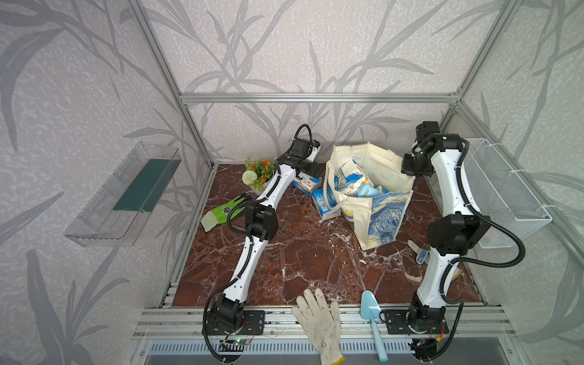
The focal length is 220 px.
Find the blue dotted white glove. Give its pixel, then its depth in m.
(417, 250), 0.905 m
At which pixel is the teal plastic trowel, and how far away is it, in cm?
(370, 309), 77.2 cm
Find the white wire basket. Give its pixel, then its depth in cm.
(498, 185), 65.3 cm
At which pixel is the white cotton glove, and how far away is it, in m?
(322, 324), 0.732 m
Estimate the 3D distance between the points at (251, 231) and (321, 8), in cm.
76.8
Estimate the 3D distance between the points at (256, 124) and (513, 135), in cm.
99.9
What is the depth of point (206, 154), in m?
1.19
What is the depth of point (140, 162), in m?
0.77
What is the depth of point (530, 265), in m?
0.68
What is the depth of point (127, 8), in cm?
70.5
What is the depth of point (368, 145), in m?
0.90
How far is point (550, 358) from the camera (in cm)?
62.9
